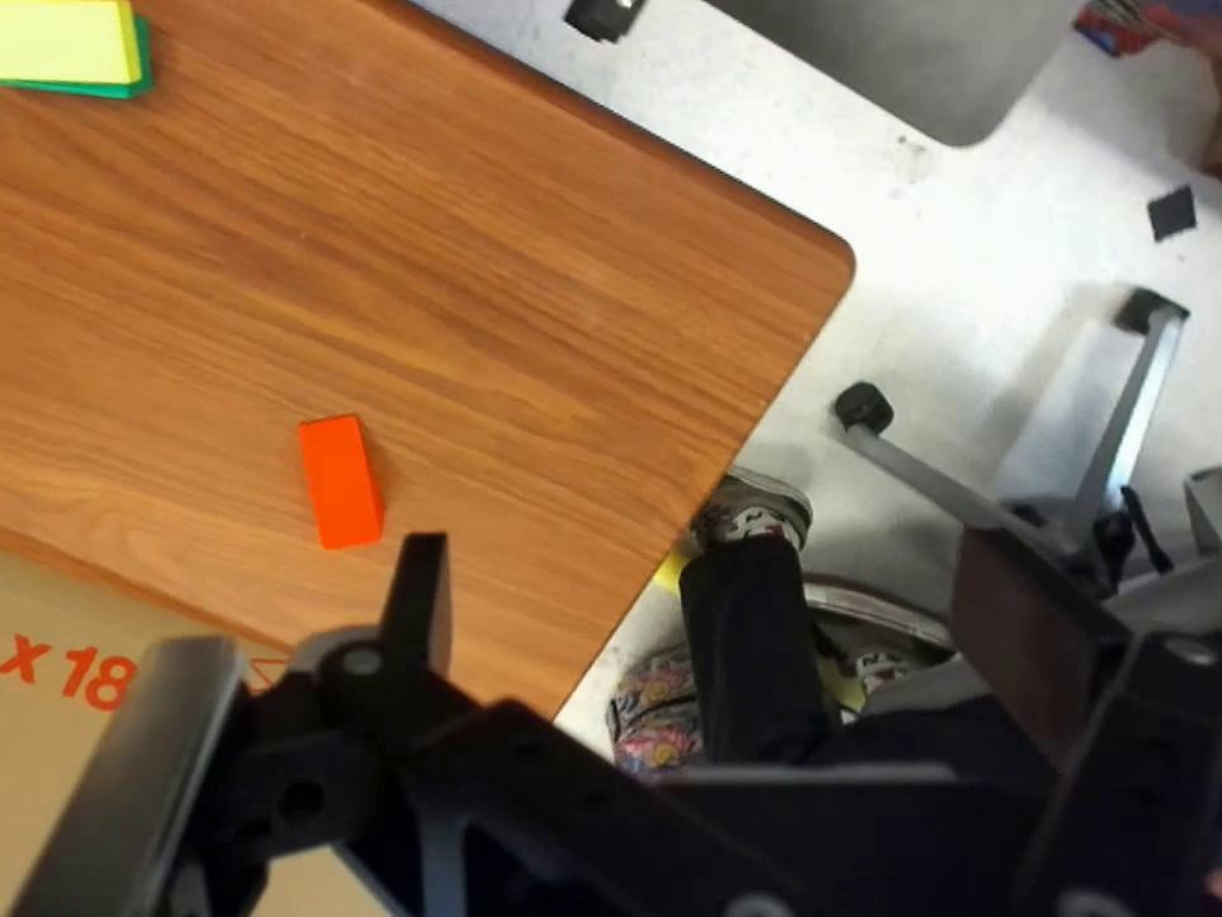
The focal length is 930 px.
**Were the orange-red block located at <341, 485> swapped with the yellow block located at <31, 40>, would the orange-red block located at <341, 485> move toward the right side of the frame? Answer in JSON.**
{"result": "no"}

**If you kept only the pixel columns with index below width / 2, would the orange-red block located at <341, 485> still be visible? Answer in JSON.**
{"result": "yes"}

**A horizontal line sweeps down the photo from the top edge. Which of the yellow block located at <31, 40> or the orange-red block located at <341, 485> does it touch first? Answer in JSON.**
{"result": "the yellow block"}

